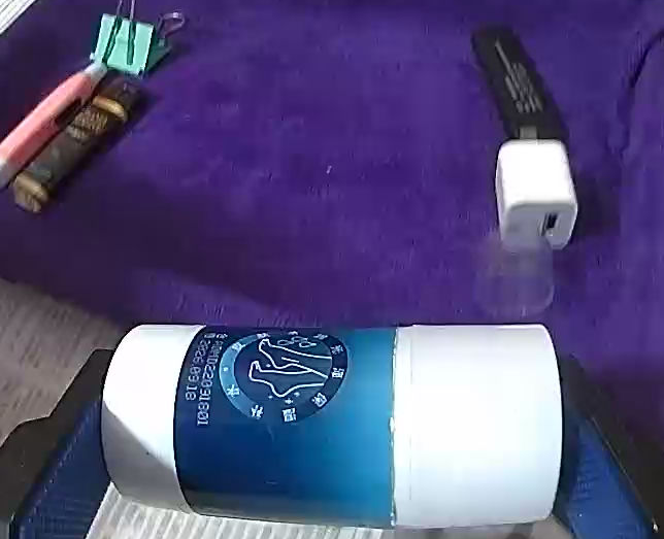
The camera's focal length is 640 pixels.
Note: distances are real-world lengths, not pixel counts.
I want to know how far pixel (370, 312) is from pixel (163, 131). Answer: 136 mm.
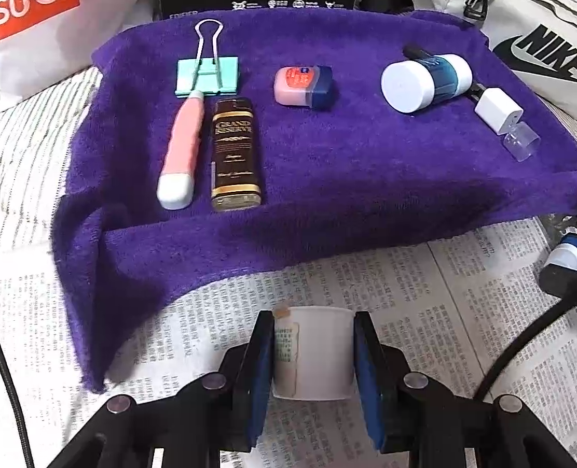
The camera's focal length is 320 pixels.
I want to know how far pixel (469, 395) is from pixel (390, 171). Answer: 125 mm.
